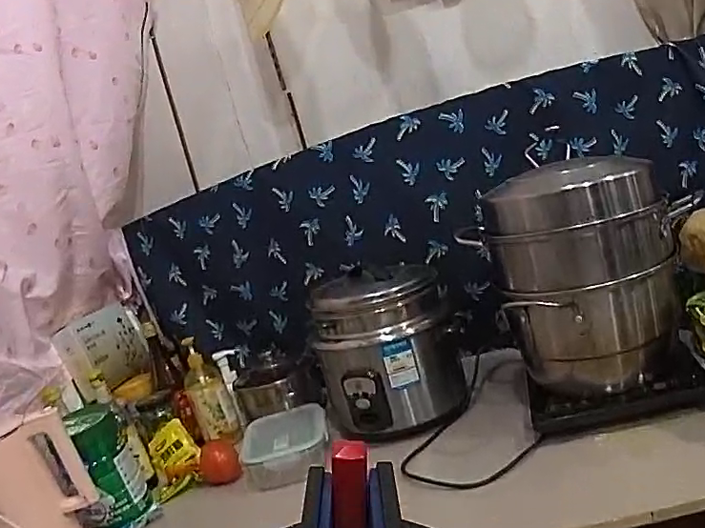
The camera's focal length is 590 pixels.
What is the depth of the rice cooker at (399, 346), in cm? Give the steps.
Real span: about 22.7 cm
Edges: (320, 363), (452, 336)
Span in pixels = sqrt((452 - 320)^2 + (363 - 336)^2) = 135 px
Depth = focal length * real span / span in pixels = 590 * 22.7 / 135 = 99.2 cm
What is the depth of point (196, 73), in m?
1.27
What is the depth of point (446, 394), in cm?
99.5
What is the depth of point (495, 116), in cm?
105.2
